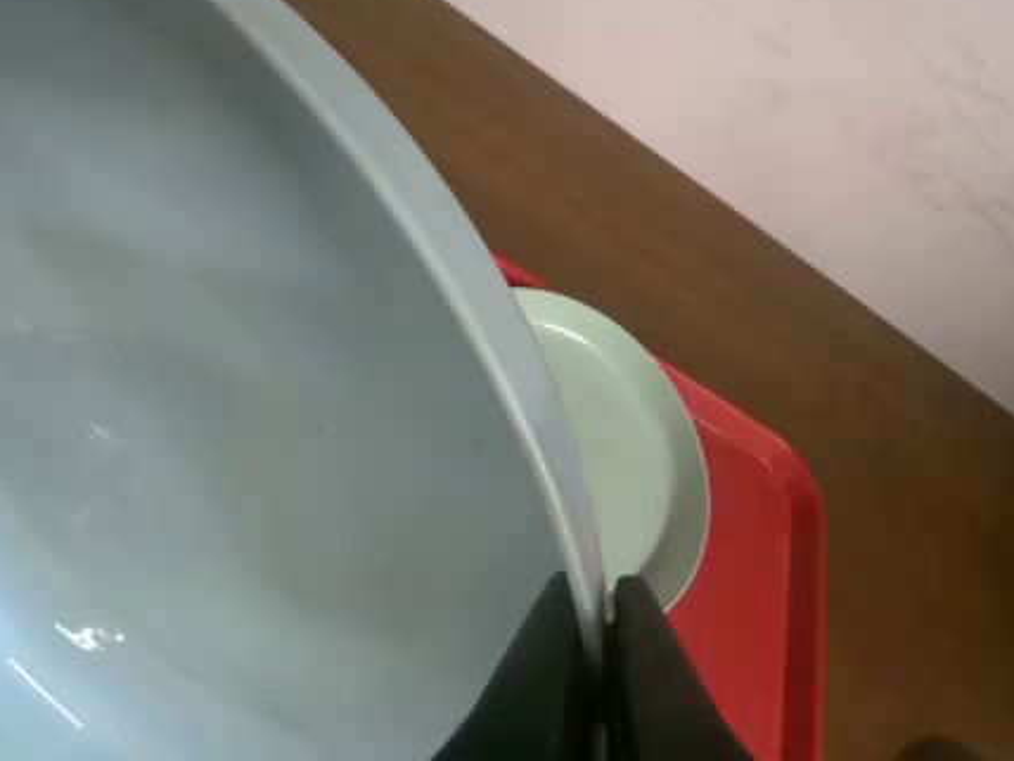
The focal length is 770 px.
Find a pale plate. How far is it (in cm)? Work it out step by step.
Location: (631, 418)
Opposite edges: (587, 307), (680, 596)
Size in pixels = sqrt((680 - 587)**2 + (596 - 307)**2) = 304 px
Real size ~ 16.9 cm
Distance = focal length * real size / size in pixels = 770 * 16.9 / 304 = 42.8 cm
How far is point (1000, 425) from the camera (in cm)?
76.0
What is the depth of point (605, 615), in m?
0.081
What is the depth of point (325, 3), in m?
0.480
